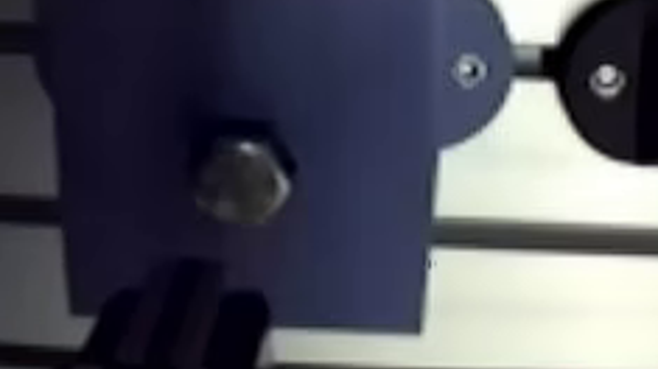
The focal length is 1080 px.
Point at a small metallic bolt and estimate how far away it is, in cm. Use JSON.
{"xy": [245, 183], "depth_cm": 19.7}
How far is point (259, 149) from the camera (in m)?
0.196
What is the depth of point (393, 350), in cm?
30.7
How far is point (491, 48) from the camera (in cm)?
25.5
